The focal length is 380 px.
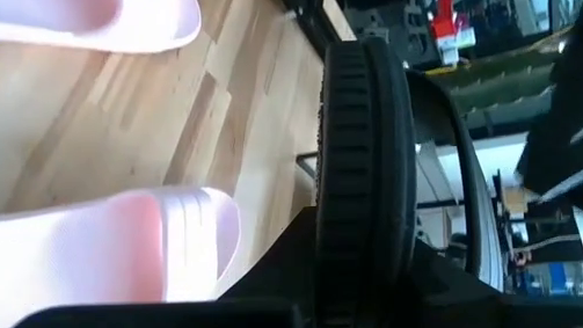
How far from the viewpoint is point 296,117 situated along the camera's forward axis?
0.550 meters

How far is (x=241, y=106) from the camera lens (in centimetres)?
44.4

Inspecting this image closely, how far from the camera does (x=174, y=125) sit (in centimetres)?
35.1

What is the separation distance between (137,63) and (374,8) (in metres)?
3.444

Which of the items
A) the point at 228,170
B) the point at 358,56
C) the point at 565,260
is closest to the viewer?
the point at 358,56

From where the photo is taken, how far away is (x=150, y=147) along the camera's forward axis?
1.067 feet

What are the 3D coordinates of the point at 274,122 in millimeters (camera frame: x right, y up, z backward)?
(-22, 55, -497)

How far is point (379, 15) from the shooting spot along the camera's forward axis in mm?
3477

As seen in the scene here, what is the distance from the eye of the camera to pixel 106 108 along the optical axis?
0.968 feet

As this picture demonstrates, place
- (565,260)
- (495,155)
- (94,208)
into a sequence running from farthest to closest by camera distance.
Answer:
(495,155) → (565,260) → (94,208)

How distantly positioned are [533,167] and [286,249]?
0.220 m

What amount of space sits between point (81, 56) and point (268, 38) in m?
0.280

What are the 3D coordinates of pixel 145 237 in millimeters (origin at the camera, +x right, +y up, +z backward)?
(-98, -49, -258)

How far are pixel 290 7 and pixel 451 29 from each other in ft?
7.322

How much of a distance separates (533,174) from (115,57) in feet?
1.054

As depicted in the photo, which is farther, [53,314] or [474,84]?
[474,84]

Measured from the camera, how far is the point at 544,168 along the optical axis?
22.7 cm

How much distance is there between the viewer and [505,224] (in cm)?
303.2

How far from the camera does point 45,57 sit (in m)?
0.262

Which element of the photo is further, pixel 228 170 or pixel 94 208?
pixel 228 170

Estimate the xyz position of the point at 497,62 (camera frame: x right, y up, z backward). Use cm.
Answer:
(29.0, 14.4, -51.1)

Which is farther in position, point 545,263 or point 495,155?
point 495,155

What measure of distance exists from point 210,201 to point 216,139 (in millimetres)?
108
